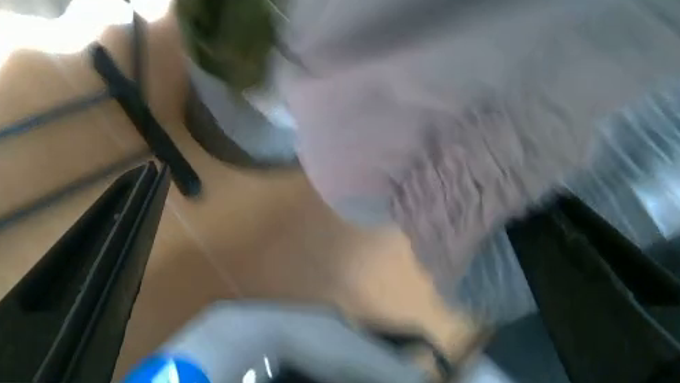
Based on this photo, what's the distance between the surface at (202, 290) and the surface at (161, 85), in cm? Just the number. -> 47.0
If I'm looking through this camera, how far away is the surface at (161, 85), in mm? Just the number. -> 959
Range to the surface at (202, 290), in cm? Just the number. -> 80.5
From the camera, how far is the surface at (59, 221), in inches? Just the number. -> 30.4
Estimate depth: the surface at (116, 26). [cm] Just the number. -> 97.0
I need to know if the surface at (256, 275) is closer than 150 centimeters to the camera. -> yep
